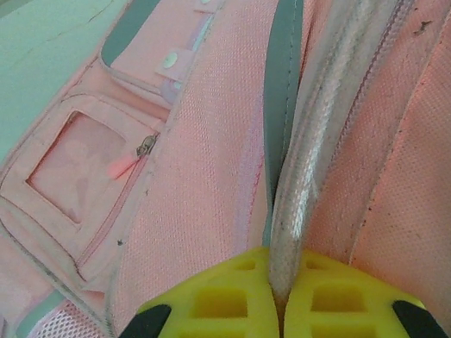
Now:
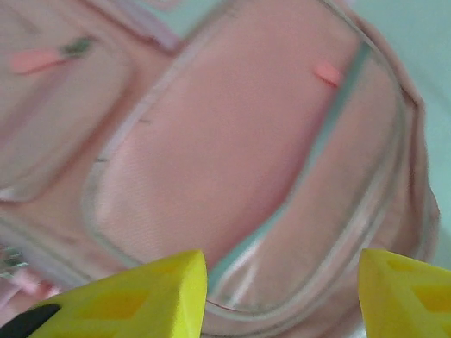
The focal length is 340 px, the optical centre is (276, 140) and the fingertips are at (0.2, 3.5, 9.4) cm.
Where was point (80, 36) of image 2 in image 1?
[149, 135]
